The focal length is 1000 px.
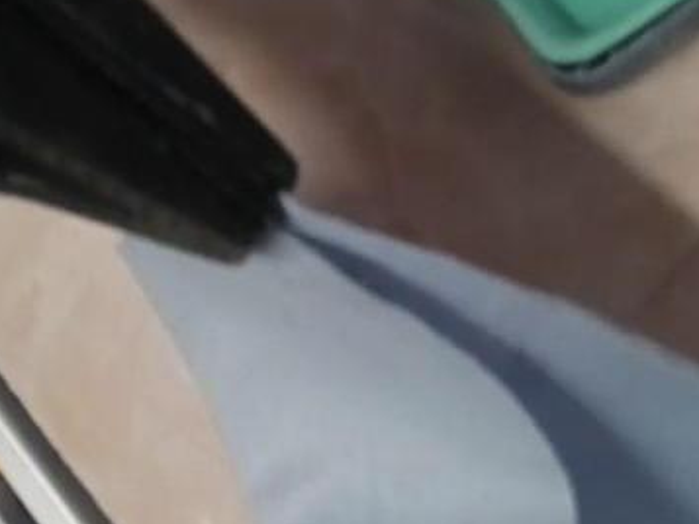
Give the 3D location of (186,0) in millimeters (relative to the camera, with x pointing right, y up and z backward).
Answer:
(-35, 56, -211)

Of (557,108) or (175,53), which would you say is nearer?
(175,53)

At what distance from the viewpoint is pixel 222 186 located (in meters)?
0.113

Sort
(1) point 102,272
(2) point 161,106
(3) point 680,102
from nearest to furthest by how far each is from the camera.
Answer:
(2) point 161,106 → (3) point 680,102 → (1) point 102,272

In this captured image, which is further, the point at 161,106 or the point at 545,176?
the point at 545,176

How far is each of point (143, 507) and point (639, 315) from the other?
0.109 m

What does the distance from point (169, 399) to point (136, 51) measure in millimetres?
114

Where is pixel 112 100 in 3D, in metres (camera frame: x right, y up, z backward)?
(-0.025, 0.017, -0.104)

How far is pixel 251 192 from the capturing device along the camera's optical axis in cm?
11.5

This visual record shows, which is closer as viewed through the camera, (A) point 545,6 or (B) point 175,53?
(B) point 175,53

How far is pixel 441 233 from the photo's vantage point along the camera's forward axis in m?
0.183

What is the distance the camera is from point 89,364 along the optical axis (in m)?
0.213

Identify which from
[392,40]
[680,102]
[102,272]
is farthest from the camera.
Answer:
[102,272]

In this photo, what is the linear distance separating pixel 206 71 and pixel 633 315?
0.092 m

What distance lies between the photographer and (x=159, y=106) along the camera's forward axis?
0.350 feet

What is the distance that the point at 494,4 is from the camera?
0.182m

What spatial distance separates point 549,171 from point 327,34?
53 mm

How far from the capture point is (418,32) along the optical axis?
188 mm

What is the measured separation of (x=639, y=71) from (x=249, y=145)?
0.288 feet

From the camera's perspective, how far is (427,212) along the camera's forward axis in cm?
18.4

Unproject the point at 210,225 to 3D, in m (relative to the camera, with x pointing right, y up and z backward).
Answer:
(-0.016, 0.004, -0.113)

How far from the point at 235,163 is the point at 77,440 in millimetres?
122

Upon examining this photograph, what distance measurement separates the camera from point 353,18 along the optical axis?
194mm
